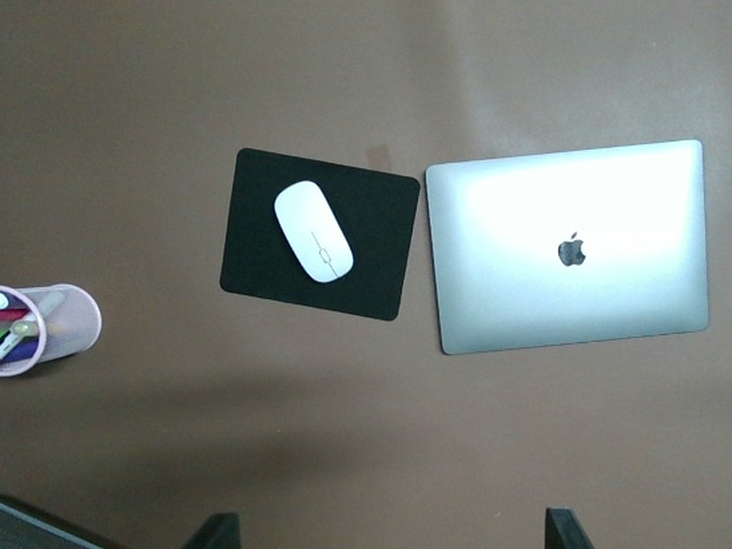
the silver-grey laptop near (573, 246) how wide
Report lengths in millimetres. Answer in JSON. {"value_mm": 210}
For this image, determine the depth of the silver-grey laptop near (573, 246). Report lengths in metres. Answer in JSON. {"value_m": 0.574}
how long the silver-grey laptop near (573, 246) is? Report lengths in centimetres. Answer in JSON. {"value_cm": 30.2}
